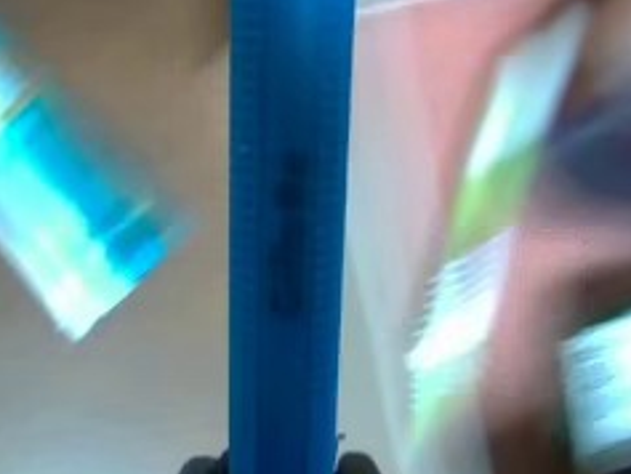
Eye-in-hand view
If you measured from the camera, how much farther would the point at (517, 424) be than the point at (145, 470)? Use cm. 5.3 centimeters
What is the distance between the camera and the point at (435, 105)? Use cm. 30.3 centimeters
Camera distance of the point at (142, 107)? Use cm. 26.3 centimeters
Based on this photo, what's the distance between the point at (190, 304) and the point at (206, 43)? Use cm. 8.3 centimeters
